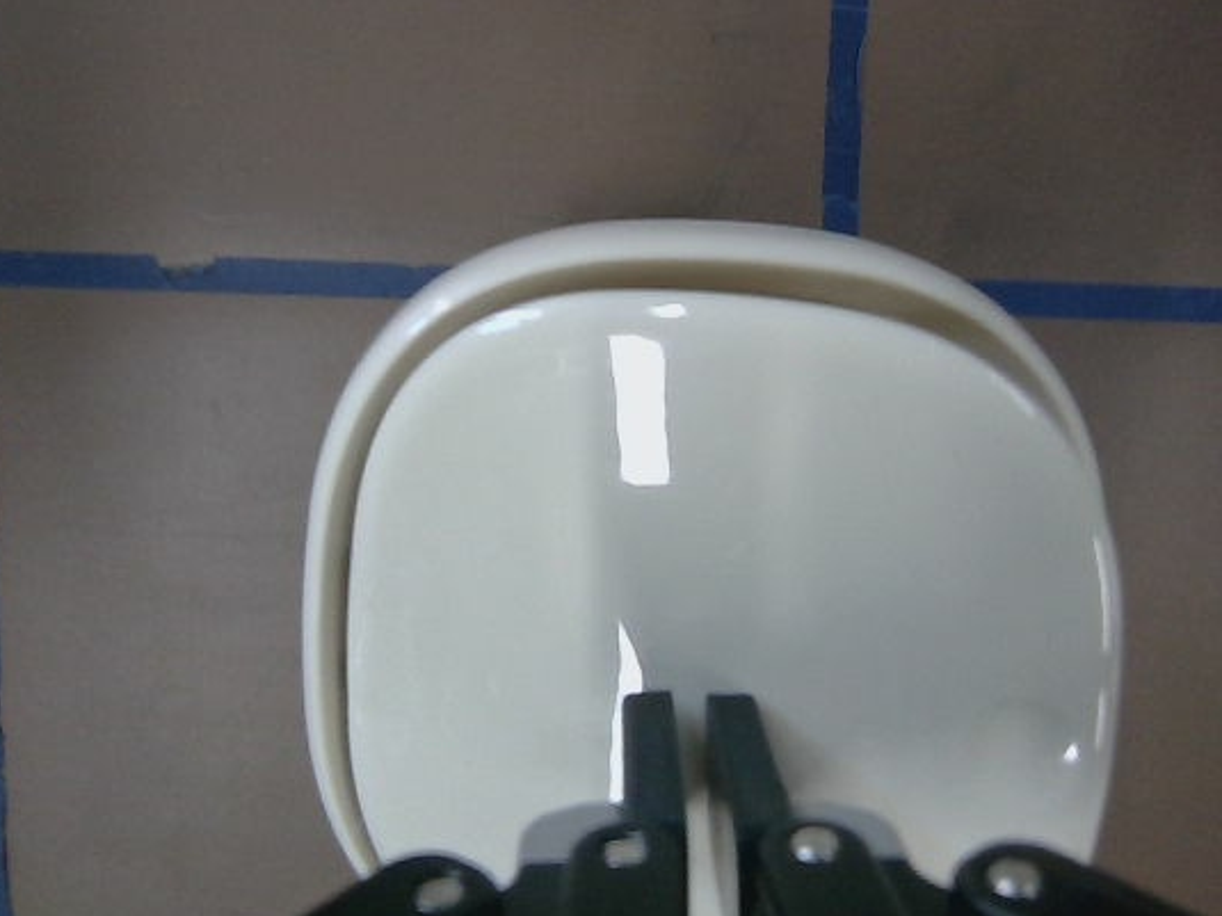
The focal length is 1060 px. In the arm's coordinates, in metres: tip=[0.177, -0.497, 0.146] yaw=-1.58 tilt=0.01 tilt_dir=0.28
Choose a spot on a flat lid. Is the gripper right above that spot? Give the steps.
Flat lid: at (789, 492)
Spot straight below the gripper: (655, 538)
Gap right in the picture ≈ 0.019 m
Gap up in the picture ≈ 0.037 m
Picture right, in the arm's axes = (cos(yaw), sin(yaw)) = (cos(-1.58), sin(-1.58)) = (-0.009, -1.000)
Picture up, in the arm's axes = (-sin(yaw), cos(yaw)) = (1.000, -0.009)
Move = gap right * picture right + gap up * picture up = 0.019 * (-0.009, -1.000) + 0.037 * (1.000, -0.009) = (0.037, -0.019) m
New position = tip + move = (0.177, -0.497) + (0.037, -0.019) = (0.214, -0.516) m
Length of the move = sqrt(0.037^2 + (-0.019)^2) = 0.042 m
Lined up (within 0.02 m)? 0.042 >= 0.02, so no
